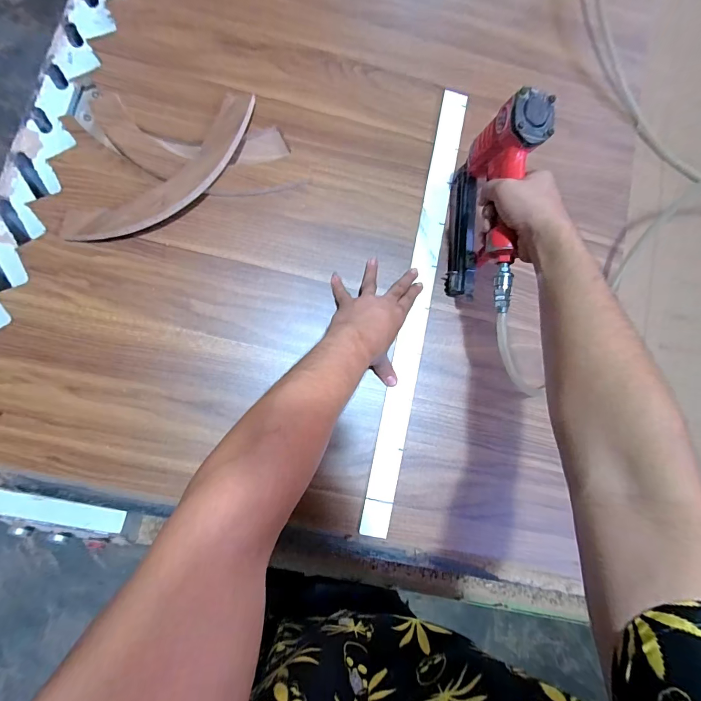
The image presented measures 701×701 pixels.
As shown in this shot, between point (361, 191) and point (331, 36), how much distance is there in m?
0.274

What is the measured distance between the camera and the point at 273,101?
23.13 inches

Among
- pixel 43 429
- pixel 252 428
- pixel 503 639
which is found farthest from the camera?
pixel 503 639

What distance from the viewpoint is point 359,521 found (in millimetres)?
526

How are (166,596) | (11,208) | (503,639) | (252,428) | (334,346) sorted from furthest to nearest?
1. (503,639)
2. (11,208)
3. (334,346)
4. (252,428)
5. (166,596)

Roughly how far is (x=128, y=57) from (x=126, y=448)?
61.0 centimetres

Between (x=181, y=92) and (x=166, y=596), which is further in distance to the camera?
(x=181, y=92)

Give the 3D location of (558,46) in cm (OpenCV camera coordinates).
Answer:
(37.2, -54.4, 64.6)

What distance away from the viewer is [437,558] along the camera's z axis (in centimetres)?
55.2

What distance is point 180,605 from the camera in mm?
183

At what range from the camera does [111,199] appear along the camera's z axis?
533mm

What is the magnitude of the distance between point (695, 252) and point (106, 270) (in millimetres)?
987

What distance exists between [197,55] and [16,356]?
1.766 feet

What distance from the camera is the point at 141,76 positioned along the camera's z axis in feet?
1.867

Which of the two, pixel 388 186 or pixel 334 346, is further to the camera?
pixel 388 186

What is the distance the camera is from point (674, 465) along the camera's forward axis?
0.264m

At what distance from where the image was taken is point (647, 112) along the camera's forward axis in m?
0.664

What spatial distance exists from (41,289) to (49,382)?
0.442 ft

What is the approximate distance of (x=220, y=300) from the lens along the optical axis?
0.543 m

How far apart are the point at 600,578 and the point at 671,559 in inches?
1.76

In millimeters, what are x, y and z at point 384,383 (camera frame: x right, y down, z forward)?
(51, 49, 543)

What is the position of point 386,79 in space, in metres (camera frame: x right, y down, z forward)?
(0.061, -0.457, 0.609)

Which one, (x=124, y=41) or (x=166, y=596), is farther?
(x=124, y=41)
